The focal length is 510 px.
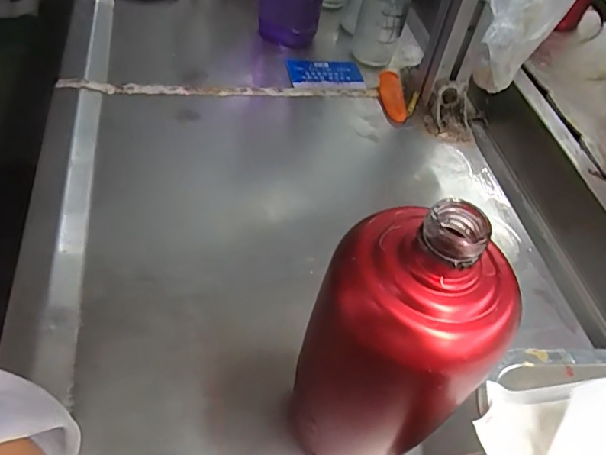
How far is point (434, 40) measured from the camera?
528 mm

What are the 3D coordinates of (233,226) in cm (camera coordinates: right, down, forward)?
(-7.7, -0.1, 56.6)

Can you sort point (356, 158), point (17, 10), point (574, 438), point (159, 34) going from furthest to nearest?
point (17, 10) → point (159, 34) → point (356, 158) → point (574, 438)

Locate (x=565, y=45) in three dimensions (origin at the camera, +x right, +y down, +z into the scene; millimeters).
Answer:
(346, -240, 675)

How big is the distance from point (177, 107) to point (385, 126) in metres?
0.22

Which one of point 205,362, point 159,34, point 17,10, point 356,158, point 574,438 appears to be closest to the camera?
point 574,438

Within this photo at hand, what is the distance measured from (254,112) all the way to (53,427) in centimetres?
38.0

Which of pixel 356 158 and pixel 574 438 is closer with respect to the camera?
pixel 574 438

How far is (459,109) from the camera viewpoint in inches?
22.13

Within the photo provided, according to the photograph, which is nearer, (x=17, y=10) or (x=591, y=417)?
(x=591, y=417)

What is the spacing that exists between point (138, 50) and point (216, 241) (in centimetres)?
24.7

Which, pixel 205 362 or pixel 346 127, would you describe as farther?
pixel 346 127

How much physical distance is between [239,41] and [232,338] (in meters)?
0.43

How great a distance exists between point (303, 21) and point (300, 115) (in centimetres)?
13.7

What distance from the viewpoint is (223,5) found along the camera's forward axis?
2.174 ft

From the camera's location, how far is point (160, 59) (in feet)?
2.05

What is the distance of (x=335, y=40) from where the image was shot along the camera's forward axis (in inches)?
26.51

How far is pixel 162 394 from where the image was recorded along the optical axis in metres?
0.32

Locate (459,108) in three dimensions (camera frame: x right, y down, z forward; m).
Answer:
(0.171, -0.131, 0.561)

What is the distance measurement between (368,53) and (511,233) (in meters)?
0.29

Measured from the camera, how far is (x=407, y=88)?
0.59 m

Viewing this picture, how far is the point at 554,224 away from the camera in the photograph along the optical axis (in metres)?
0.49

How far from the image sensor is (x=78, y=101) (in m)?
0.49
